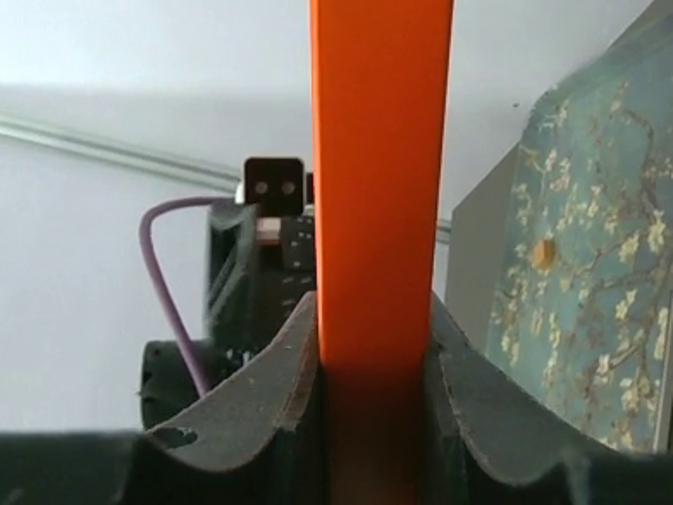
Query: Can you tell if the spot at <370, 436> is more than 6.8 cm away from the camera?
(a) No
(b) Yes
Result: (b)
Query: please estimate depth for the spot at <319, 424>
(a) 9 cm
(b) 6 cm
Result: (a)
Query: Check whether the distance from the camera to the spot at <582, 19> is below 30 cm.
(a) No
(b) Yes
Result: (a)
Query: What's the range from the camera to the spot at <281, 433>?
(a) 8 cm
(b) 4 cm
(c) 5 cm
Result: (a)
Query: Report the depth value at the spot at <33, 259>.
(a) 95 cm
(b) 170 cm
Result: (a)
Query: Which one is less deep in the scene, the spot at <260, 176> or the spot at <81, 83>?
(a) the spot at <260, 176>
(b) the spot at <81, 83>
Result: (a)
